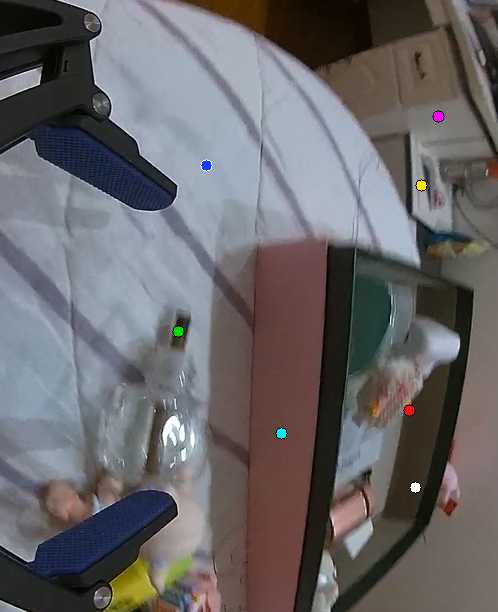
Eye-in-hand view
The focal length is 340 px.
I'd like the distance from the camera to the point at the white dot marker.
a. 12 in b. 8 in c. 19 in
a
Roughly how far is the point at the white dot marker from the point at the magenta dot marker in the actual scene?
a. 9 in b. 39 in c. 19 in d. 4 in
b
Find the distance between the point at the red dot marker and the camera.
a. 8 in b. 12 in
b
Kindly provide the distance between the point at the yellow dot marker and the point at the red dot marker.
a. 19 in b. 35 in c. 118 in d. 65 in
b
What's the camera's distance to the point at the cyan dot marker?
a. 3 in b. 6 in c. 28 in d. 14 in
b
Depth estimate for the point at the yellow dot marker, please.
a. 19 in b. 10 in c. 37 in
c
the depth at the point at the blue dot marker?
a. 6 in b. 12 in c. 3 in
a
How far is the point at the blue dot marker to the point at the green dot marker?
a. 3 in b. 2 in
a
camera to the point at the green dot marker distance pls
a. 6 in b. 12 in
a
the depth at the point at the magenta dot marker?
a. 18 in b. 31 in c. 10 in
b
